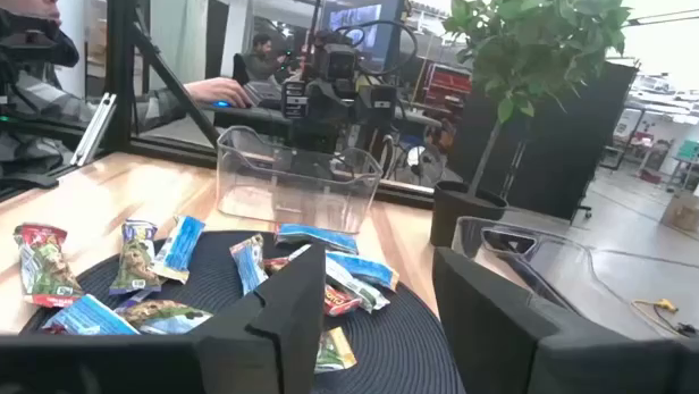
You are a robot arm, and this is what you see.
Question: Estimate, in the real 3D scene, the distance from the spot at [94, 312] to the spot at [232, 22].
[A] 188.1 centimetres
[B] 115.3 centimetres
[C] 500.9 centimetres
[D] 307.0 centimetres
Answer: [C]

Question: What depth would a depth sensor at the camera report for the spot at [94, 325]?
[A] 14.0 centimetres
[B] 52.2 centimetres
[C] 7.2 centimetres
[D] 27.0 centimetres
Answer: [D]

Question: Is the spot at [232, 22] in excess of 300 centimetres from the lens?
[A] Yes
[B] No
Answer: [A]

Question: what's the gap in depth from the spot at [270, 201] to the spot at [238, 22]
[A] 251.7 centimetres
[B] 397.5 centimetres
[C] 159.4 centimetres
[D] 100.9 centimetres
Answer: [B]

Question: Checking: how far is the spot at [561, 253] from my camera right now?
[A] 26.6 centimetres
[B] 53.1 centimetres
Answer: [B]

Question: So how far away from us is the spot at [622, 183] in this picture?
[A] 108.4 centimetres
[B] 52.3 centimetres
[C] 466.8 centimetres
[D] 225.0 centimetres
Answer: [C]

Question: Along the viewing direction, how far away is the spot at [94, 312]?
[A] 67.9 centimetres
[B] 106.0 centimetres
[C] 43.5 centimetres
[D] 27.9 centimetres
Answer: [D]

